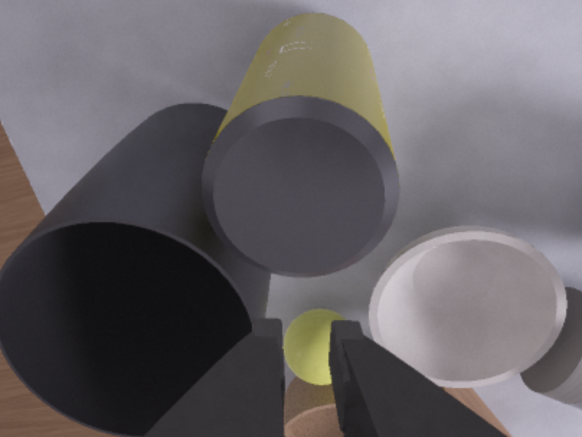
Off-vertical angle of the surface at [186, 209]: 0 deg
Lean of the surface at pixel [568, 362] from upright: 1 deg
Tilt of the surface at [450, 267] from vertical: 90 deg
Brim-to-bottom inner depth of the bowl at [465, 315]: 0.032 metres
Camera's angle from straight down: 27 deg
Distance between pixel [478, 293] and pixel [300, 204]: 0.188 metres
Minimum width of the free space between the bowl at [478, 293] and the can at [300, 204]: 0.054 metres
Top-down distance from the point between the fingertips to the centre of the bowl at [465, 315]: 0.116 metres
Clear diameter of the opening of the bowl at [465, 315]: 0.079 metres
